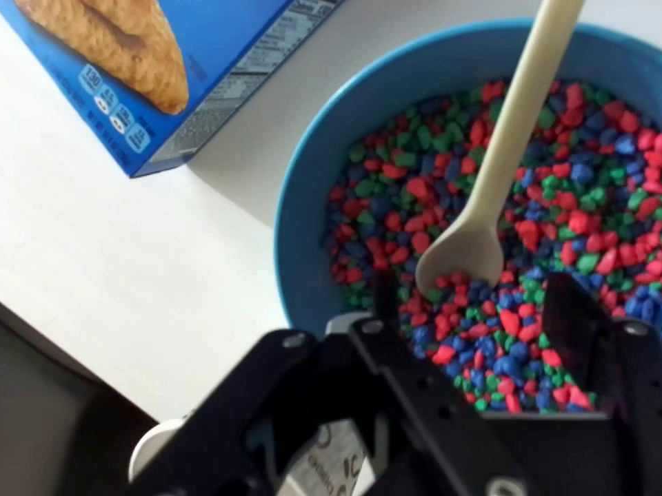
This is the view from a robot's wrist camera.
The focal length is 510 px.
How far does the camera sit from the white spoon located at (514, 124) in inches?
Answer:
5.9 inches
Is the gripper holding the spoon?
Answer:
No, it isn't
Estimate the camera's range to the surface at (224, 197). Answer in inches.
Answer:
11.4 inches
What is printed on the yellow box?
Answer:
The box is blue, with pictured food
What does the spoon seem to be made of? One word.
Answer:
Plastic
